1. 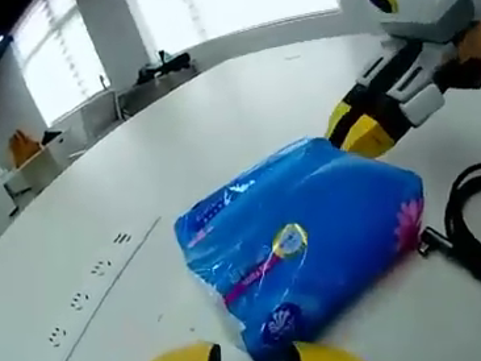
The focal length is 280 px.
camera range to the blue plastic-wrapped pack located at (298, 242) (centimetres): 13
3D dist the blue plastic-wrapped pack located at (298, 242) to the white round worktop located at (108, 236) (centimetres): 25
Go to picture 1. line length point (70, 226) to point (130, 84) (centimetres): 269
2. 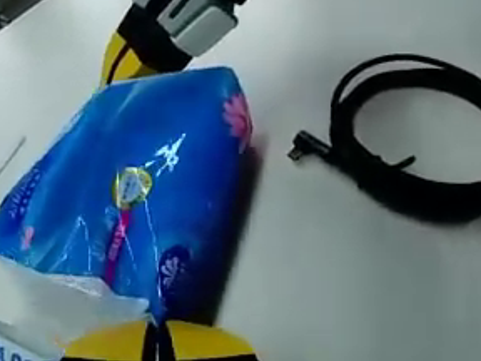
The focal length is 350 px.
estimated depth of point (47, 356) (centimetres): 12
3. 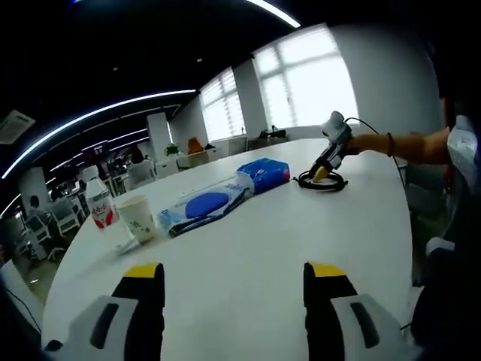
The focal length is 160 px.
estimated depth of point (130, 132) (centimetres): 445
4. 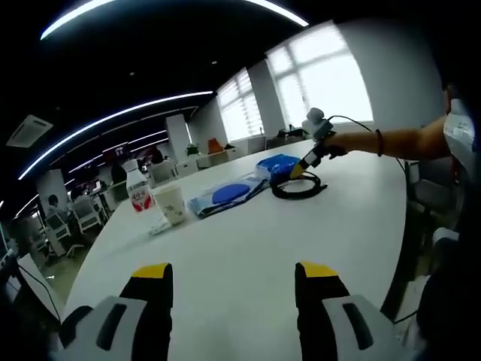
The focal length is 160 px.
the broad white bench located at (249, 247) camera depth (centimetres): 23
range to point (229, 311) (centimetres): 13
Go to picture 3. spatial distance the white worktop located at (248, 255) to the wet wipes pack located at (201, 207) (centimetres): 19
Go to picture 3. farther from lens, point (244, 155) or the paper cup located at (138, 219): point (244, 155)
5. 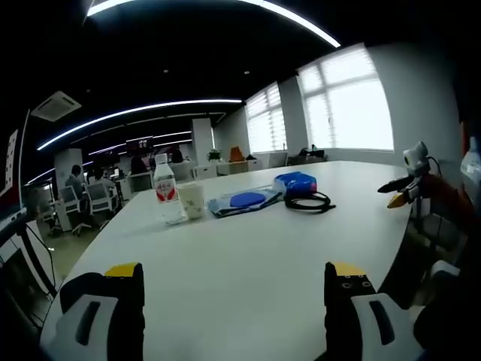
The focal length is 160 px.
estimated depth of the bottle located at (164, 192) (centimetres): 36
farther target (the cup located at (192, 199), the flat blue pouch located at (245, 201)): flat blue pouch
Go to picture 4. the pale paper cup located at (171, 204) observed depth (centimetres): 35
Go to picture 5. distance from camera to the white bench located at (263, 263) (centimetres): 21
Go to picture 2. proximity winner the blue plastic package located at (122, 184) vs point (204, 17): blue plastic package located at (122, 184)
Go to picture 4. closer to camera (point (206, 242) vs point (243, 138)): point (206, 242)
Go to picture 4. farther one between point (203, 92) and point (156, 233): point (203, 92)
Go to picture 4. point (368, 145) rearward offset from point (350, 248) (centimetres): 13
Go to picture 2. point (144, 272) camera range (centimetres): 12
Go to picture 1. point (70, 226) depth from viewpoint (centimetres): 37
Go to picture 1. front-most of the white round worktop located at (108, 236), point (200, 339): point (200, 339)
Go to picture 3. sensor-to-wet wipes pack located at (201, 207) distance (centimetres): 36
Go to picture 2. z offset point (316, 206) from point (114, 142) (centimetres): 3
